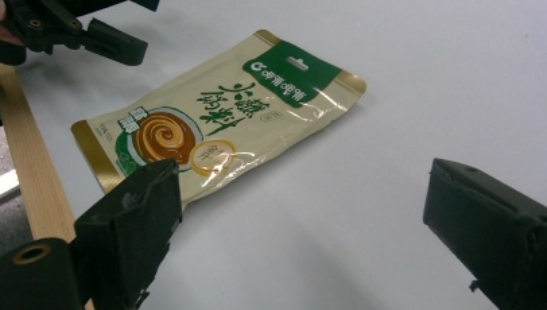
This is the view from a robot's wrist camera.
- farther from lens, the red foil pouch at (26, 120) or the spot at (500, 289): Not in view
